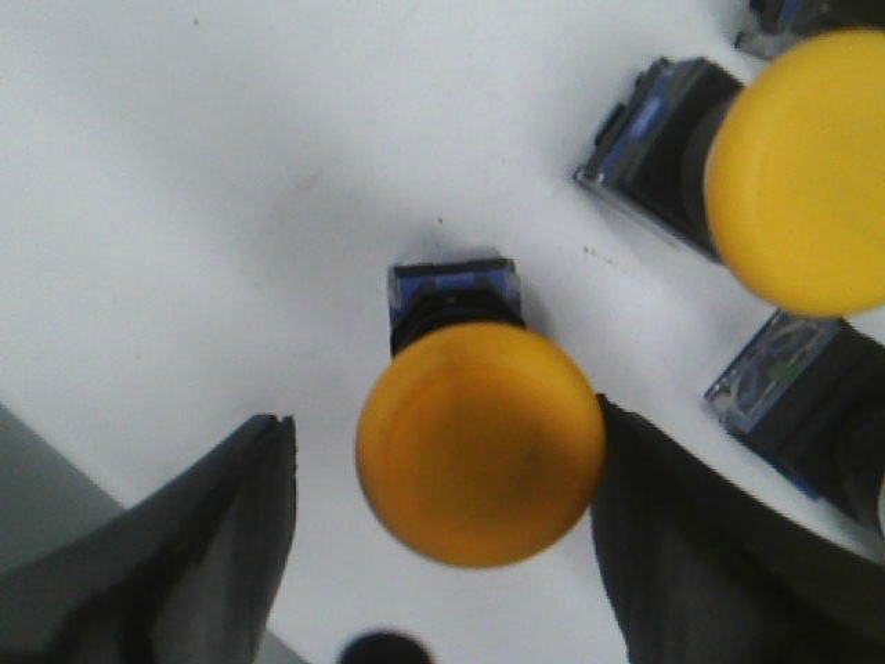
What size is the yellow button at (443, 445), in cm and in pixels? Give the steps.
Actual span ~ 3.8 cm
Edges: (357, 445), (603, 445)
Span in pixels = 603 - 357 = 246 px
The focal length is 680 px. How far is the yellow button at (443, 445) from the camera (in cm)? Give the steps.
Distance = focal length * actual span / span in pixels = 680 * 3.8 / 246 = 10.5 cm
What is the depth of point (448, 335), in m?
0.10
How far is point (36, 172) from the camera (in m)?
0.16
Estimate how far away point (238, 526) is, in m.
0.09
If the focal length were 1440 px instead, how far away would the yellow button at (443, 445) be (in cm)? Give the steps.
Distance = focal length * actual span / span in pixels = 1440 * 3.8 / 246 = 22.2 cm
